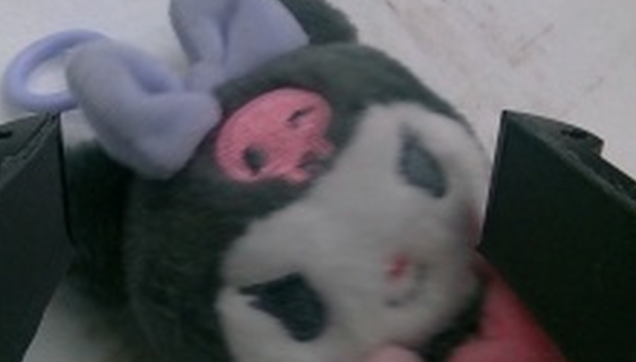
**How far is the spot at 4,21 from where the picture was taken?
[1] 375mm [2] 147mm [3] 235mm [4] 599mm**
[2] 147mm

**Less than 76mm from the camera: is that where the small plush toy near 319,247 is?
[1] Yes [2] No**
[2] No

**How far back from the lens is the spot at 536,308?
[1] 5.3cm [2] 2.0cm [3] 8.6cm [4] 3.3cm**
[3] 8.6cm

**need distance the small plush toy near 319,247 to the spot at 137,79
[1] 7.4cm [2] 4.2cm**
[2] 4.2cm

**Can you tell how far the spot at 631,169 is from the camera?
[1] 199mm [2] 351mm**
[1] 199mm

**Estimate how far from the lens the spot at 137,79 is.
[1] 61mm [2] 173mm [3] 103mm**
[3] 103mm

